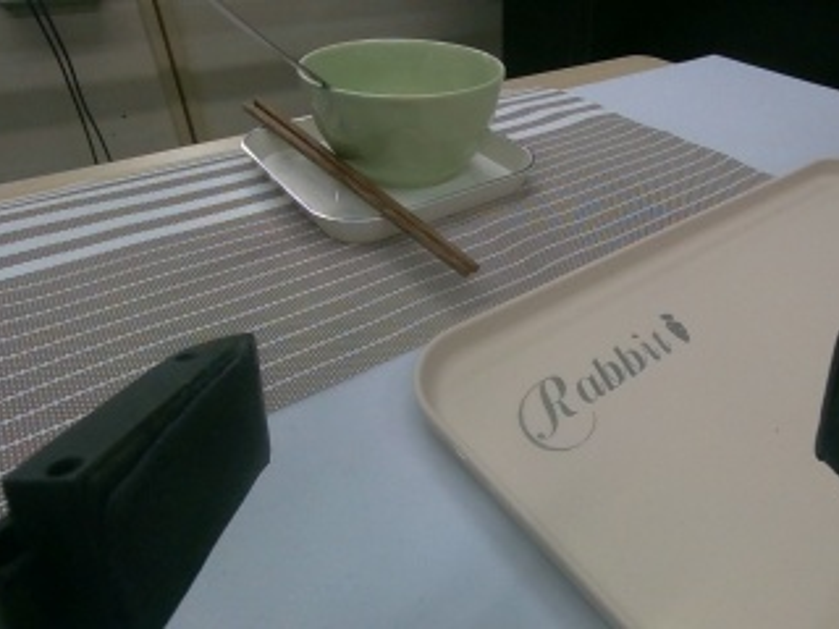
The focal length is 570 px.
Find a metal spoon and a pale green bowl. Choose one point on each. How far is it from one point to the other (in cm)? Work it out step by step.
Metal spoon: pixel (310, 74), depth ~ 31.0 cm
Pale green bowl: pixel (405, 108), depth ~ 29.4 cm
Gap across the image ~ 6.0 cm
Depth gap = 31.0 - 29.4 = 1.6 cm
Straight-line distance = sqrt(gap across the image**2 + depth gap**2) = sqrt(6.0**2 + 1.6**2) = 6.2 cm
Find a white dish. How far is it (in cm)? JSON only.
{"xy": [494, 176], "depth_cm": 36.8}
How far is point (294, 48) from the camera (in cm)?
146.9
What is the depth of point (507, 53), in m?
1.454
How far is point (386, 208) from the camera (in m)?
0.293
